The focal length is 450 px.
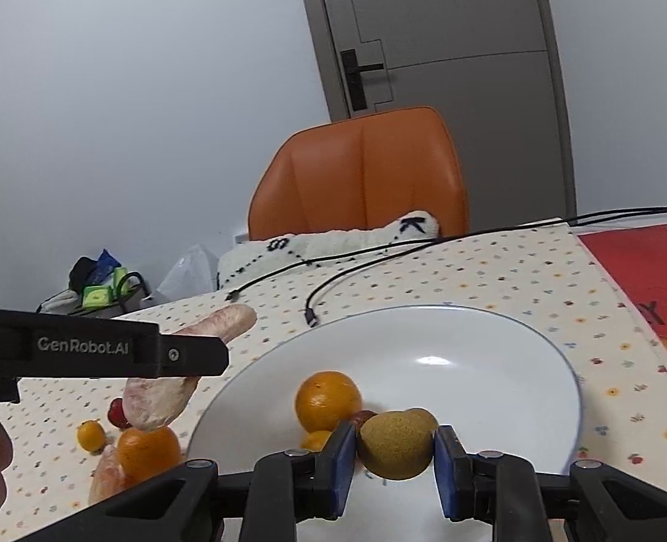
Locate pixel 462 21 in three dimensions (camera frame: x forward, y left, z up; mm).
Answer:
(1439, -435, 936)

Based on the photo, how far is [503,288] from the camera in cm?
38.0

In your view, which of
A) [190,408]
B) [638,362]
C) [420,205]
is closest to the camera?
[638,362]

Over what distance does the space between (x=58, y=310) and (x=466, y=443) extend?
84.44 inches

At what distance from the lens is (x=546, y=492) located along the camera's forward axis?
7.8 cm

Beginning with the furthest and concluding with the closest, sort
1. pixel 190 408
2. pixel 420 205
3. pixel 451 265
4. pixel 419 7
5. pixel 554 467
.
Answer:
pixel 419 7
pixel 420 205
pixel 451 265
pixel 190 408
pixel 554 467

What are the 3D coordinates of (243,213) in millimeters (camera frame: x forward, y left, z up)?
(1824, 369, 237)

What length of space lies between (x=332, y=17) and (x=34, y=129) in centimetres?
147.9

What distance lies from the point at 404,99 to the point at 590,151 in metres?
0.694

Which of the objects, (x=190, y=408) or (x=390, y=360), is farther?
(x=190, y=408)

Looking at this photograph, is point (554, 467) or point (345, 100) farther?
point (345, 100)

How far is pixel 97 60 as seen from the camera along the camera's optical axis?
5.366 feet

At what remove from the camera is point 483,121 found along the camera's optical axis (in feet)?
5.145

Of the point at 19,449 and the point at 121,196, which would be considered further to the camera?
the point at 121,196

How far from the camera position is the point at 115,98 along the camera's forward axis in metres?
1.696

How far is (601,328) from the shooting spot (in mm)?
279

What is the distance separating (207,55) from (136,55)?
0.337 metres

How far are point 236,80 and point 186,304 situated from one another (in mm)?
1338

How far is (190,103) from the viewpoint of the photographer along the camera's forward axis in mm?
1681

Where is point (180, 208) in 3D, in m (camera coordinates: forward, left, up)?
(1.846, 0.656, 0.275)

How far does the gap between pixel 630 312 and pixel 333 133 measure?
30.09 inches

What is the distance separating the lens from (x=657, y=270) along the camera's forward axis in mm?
337

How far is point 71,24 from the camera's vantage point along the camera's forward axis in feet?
5.170
